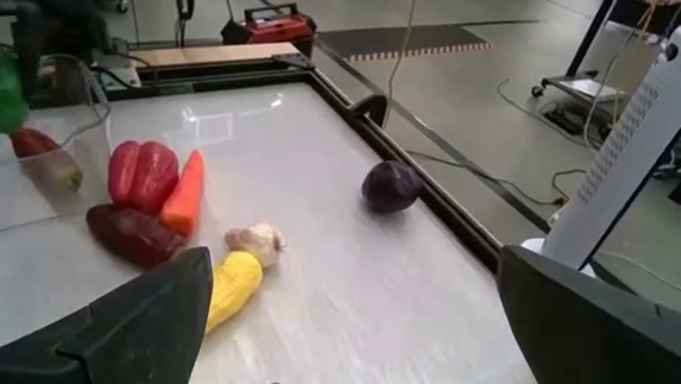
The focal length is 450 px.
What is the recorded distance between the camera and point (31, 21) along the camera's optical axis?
341 millimetres

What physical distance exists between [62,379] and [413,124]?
2754 millimetres

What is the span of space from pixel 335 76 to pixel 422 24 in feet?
5.535

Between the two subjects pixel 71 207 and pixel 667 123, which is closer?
pixel 71 207

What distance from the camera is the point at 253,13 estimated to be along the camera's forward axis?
2403 mm

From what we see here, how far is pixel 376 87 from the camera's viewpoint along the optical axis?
3.064 metres

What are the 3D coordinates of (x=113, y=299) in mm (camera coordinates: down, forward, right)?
(18, 75, -39)

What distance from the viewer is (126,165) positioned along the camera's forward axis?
45.7cm

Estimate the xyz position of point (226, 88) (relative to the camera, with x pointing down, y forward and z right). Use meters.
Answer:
(-0.173, 0.751, -0.192)

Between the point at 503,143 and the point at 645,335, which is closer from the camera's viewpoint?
the point at 645,335

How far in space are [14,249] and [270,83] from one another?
1.589ft

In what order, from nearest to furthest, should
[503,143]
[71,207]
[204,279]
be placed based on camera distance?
1. [204,279]
2. [71,207]
3. [503,143]

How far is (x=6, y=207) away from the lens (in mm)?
436

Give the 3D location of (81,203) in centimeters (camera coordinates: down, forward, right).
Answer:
(1.2, 47.3, -28.1)

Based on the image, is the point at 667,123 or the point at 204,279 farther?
the point at 667,123

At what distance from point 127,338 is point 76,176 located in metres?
0.461

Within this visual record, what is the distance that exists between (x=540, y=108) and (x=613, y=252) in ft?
4.848

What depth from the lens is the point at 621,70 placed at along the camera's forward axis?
11.228 ft

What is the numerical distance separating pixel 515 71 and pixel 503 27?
1.186 meters

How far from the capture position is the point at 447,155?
2.512 meters

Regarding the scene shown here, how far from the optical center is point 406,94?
307.0 cm

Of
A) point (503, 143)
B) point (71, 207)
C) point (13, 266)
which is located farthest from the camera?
point (503, 143)

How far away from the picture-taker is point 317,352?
0.392 m
